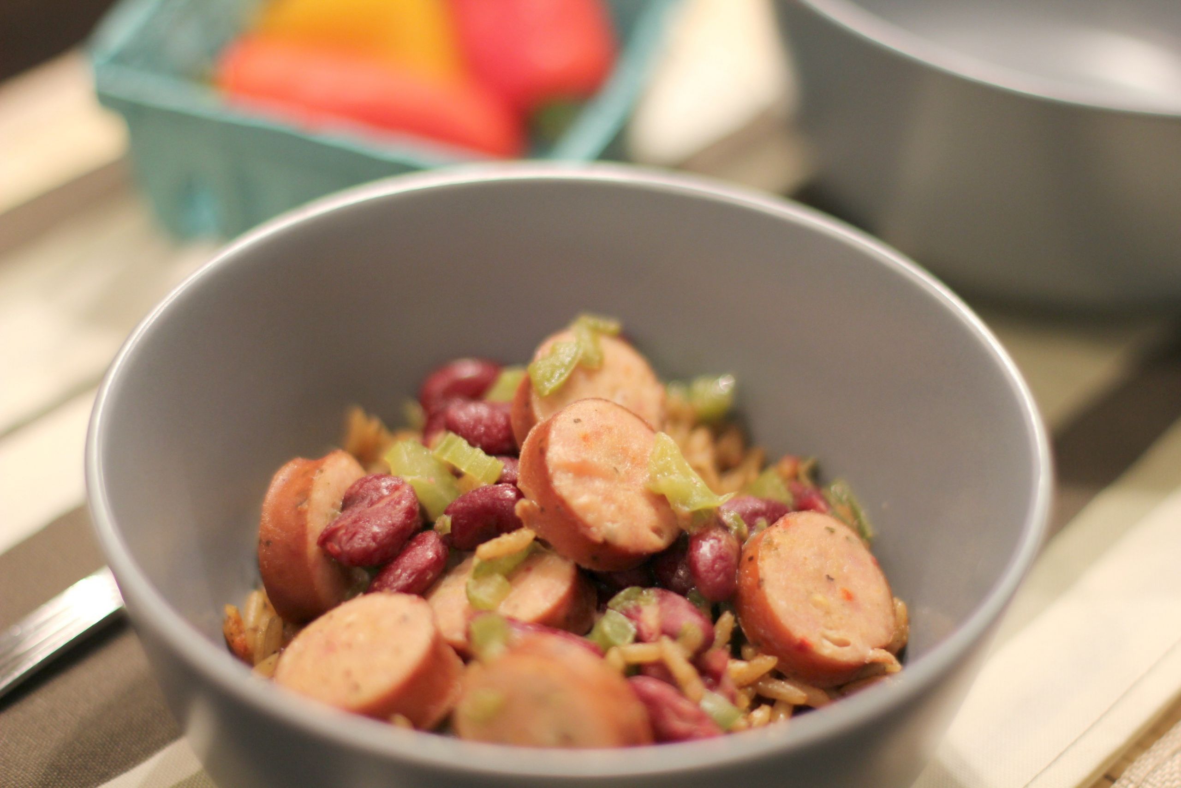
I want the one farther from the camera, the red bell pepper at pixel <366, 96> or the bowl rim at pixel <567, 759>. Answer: The red bell pepper.
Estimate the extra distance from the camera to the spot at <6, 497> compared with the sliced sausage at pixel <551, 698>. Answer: Roughly 104 mm.
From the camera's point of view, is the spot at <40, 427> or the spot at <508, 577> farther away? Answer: The spot at <40, 427>.
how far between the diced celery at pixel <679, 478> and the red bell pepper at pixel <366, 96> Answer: Roughly 198 mm.
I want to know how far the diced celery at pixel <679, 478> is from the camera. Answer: Roughly 257 mm.
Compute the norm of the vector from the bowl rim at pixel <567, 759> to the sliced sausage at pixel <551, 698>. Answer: Roughly 17 mm.
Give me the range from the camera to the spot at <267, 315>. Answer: Roughly 279 mm.
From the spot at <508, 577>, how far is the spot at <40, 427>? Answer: Roughly 134 mm.
